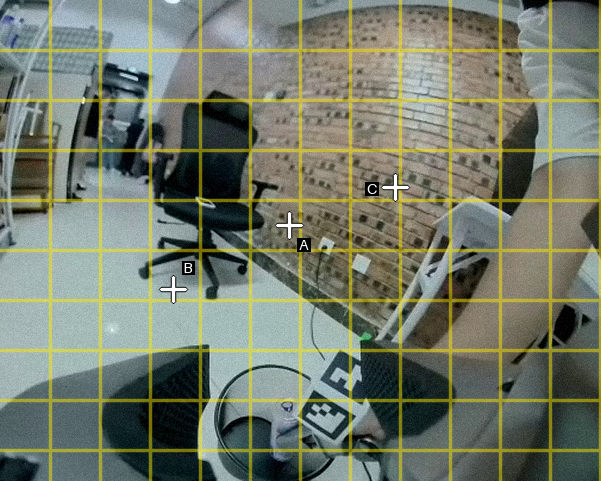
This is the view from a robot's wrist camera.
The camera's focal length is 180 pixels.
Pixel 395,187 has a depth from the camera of 91.2 centimetres.
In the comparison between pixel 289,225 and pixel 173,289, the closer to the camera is pixel 173,289.
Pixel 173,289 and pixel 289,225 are 85.1 centimetres apart.
